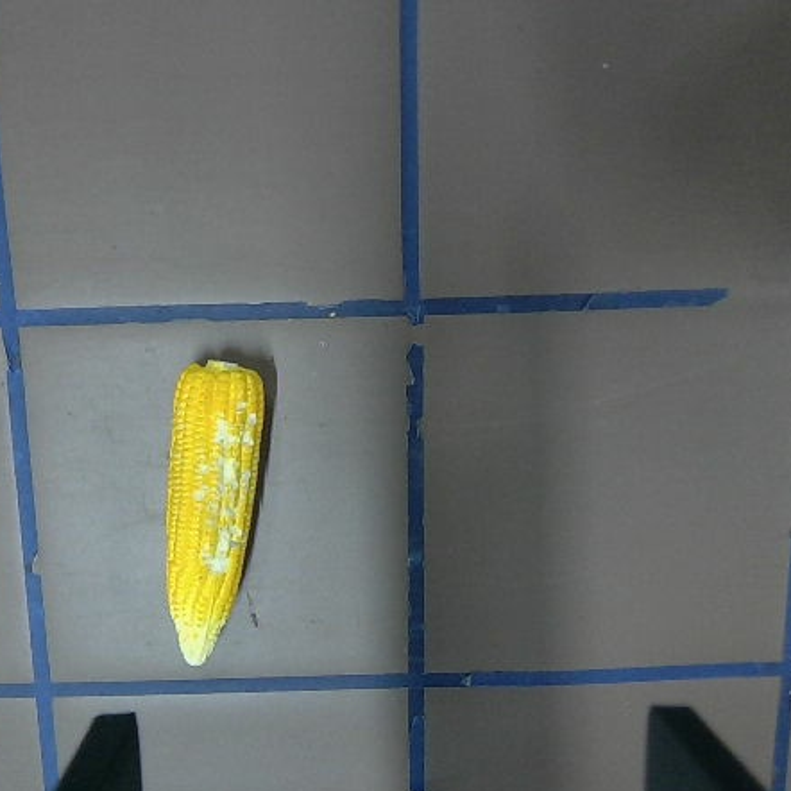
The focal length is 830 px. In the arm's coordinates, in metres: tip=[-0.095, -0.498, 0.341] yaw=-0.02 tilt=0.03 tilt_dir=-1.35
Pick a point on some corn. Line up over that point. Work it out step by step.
Corn: at (219, 401)
Spot straight below the gripper: (341, 443)
Gap right in the image ≈ -0.069 m
Gap up in the image ≈ 0.033 m
Image right, in the arm's axes = (cos(yaw), sin(yaw)) = (cos(-0.02), sin(-0.02)) = (1.000, -0.020)
Image up, in the arm's axes = (-sin(yaw), cos(yaw)) = (0.020, 1.000)
Move = gap right × image right + gap up × image up = -0.069 × (1.000, -0.020) + 0.033 × (0.020, 1.000) = (-0.068, 0.034) m
Goal = tip + move = (-0.095, -0.498) + (-0.068, 0.034) = (-0.163, -0.464) m
Distance to move = √((-0.068)² + 0.034²) = 0.076 m
Lined up before moving (within 0.02 m)? 0.076 ≥ 0.02, so no
